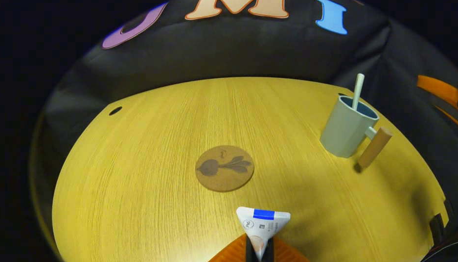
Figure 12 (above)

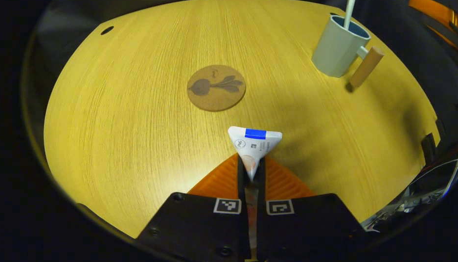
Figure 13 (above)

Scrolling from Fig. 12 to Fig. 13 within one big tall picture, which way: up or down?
down

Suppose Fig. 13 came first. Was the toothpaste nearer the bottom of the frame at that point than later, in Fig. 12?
no

